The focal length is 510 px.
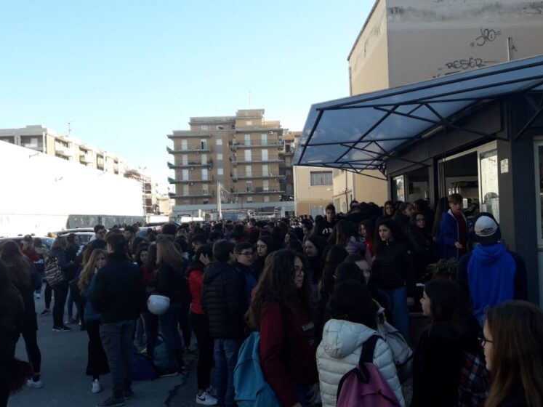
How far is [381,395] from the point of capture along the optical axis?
8.86 feet

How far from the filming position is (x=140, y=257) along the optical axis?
8289 mm

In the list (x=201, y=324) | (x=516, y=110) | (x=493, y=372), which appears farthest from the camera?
(x=516, y=110)

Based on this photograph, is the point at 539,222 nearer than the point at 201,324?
No

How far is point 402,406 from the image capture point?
276cm

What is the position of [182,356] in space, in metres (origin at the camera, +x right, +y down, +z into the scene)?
(-1.38, 2.39, 7.97)

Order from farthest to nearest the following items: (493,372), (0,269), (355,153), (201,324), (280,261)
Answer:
(355,153) → (201,324) → (0,269) → (280,261) → (493,372)

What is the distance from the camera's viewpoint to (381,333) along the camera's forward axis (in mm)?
3177

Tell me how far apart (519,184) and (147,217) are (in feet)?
227

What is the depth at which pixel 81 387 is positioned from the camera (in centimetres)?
678

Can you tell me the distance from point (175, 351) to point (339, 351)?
194 inches

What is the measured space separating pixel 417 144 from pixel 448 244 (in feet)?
16.8

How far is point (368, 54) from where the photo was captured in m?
18.1

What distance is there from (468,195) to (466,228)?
552cm

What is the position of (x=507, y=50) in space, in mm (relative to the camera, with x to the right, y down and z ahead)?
(7221, -4676, 15318)

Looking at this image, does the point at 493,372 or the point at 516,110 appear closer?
the point at 493,372

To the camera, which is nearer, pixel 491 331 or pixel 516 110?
pixel 491 331

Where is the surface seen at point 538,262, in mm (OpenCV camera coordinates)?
(3851, 855, 7222)

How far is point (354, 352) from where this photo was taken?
9.40 feet

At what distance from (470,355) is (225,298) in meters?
2.63

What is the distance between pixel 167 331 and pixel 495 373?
5626 millimetres

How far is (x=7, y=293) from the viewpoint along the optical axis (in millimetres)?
4687

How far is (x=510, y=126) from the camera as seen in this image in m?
7.13
